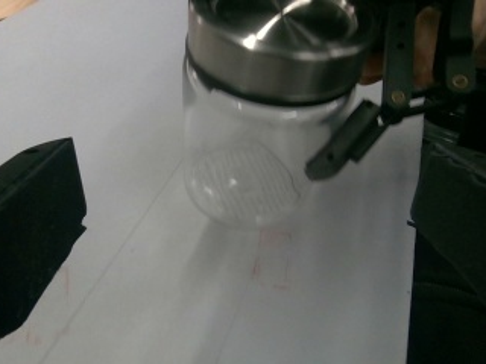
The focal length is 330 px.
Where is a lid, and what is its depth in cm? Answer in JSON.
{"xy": [278, 50], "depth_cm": 9.8}
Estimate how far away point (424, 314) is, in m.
0.22
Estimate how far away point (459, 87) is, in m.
0.12
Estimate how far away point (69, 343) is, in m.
0.20
